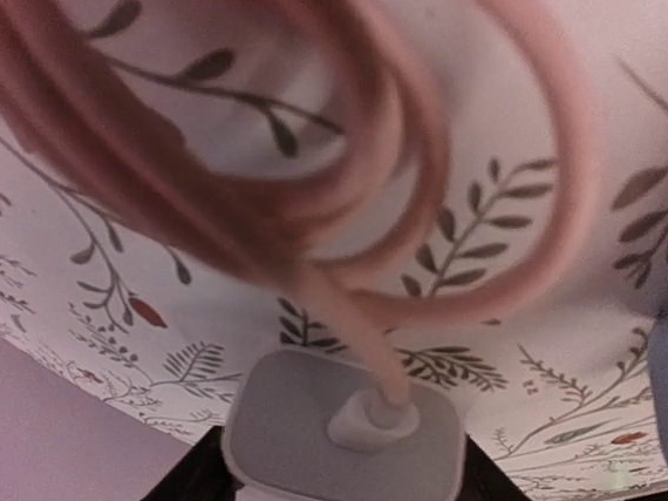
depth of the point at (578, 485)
5 inches or so.

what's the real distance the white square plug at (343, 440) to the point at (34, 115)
I'd say 3 inches.

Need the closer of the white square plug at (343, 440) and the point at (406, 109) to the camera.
Pretty sure it's the point at (406, 109).

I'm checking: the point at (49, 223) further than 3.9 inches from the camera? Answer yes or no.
no

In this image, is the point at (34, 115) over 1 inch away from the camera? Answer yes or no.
yes

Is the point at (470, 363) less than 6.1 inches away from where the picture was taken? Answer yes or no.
yes

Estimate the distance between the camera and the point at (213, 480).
That's 3 inches.

